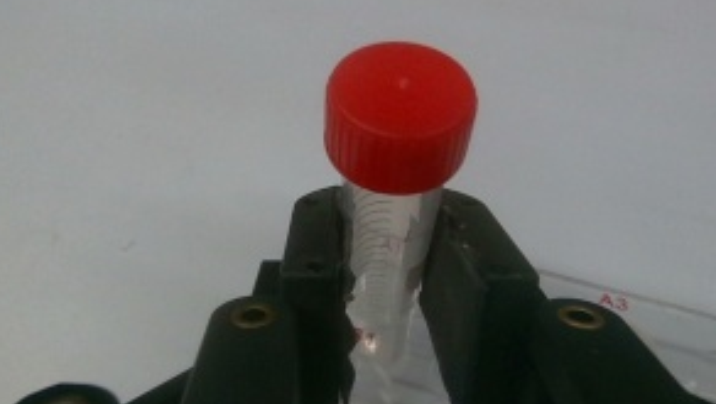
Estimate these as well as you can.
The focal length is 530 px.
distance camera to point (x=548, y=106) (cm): 24.8
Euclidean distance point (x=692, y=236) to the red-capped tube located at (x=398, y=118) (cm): 19.4
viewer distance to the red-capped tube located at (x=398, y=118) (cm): 5.7
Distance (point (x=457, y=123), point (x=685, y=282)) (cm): 17.8
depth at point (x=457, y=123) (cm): 5.7
